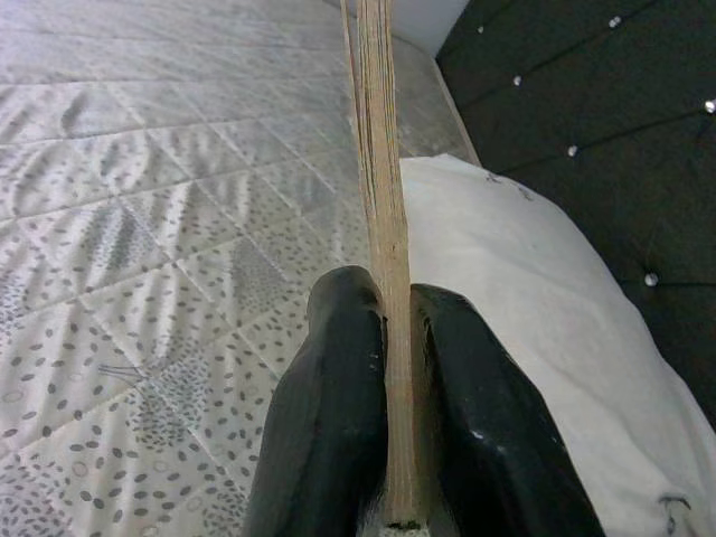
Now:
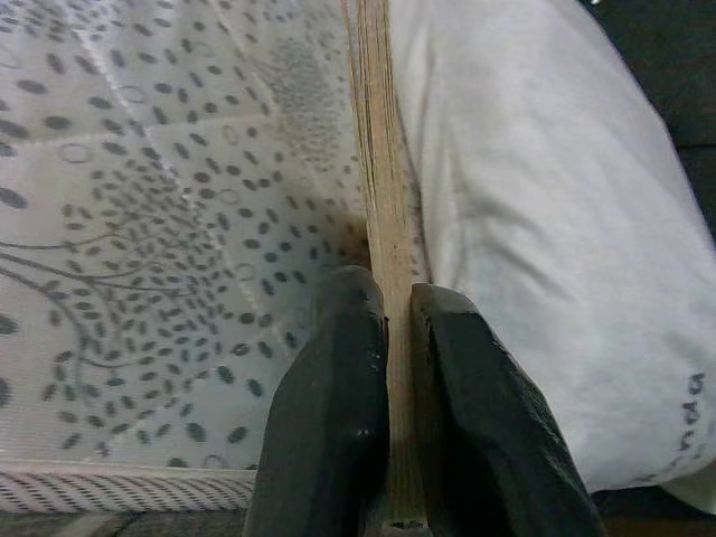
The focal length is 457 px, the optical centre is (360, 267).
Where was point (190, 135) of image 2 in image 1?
[246, 457]
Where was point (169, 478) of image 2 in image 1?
out of view
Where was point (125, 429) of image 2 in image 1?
out of view
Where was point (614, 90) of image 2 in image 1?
[536, 318]
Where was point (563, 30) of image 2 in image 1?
[494, 276]
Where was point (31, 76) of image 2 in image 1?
[170, 466]
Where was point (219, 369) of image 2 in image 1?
out of view
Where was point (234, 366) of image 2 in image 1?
out of view
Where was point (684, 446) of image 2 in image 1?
out of view
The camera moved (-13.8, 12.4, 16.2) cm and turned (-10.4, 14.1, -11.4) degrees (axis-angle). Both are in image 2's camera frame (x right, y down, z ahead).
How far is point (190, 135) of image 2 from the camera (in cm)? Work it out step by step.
Same point in image 1: (246, 457)
Lens distortion: small
Corrected for the turn = (246, 457) rotated by (10.4, -14.1, 11.4) degrees = (96, 342)
Parallax in y = 342 - 135 = 207 px
Pixels from centre = 342 - 267 = 75 px
Depth = (focal length * move down - pixels from centre * move ahead) / parallax = (457 * 12.4 - 75 * 16.2) / 207 = (5666.8 - 1215) / 207 = 4451.8 / 207 = 21.5 cm
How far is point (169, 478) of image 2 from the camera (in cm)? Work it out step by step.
Same point in image 1: out of view, so can't triangulate
Estimated depth ~ 15.2 cm
